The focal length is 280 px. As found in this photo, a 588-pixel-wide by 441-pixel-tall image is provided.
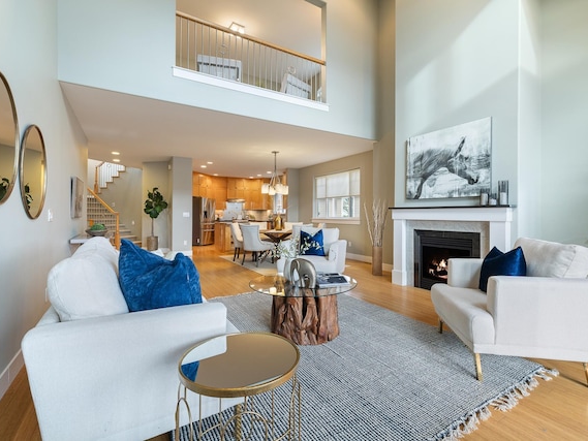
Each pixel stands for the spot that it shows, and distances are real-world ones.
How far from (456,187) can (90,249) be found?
4.13 meters

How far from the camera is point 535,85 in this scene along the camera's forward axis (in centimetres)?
350

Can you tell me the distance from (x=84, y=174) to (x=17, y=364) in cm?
437

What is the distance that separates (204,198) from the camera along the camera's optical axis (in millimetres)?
10065

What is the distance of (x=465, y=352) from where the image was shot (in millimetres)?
2248

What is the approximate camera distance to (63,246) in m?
3.64

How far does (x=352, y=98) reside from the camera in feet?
17.6

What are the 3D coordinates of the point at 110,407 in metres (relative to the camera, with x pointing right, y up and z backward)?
(-0.77, -0.78, -1.18)

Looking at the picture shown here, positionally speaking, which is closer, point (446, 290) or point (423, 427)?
point (423, 427)

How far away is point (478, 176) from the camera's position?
3.60 metres

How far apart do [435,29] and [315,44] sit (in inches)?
122

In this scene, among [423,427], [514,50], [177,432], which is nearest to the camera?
[177,432]

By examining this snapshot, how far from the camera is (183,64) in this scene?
22.4ft

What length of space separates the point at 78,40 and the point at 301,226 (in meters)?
4.06

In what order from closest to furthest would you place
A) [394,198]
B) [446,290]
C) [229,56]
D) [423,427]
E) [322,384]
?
[423,427] < [322,384] < [446,290] < [394,198] < [229,56]

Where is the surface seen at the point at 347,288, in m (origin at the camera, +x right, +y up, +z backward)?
(0.48, -0.61, -2.49)

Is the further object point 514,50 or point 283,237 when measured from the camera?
point 283,237

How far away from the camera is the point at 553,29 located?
3.48m

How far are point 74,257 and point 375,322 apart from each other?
2.60 metres

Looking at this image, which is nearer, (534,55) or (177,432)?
(177,432)

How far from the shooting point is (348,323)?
287 centimetres

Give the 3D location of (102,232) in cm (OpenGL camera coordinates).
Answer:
(-312, -20, -462)

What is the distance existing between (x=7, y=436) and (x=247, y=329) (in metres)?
1.62
